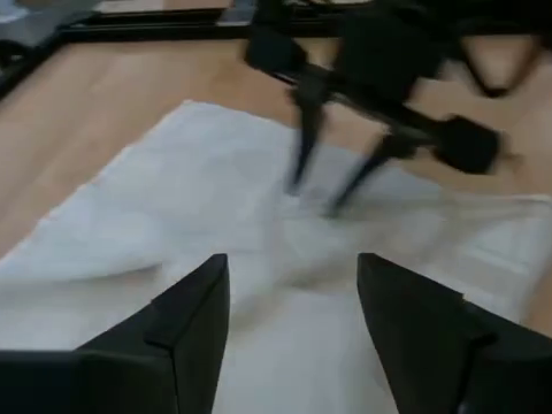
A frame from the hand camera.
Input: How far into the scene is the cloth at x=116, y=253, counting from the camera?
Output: Maybe 31.6 centimeters.
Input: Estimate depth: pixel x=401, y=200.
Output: Approximately 33.9 centimeters.
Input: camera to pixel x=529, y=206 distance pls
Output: It's about 32.7 centimeters away.
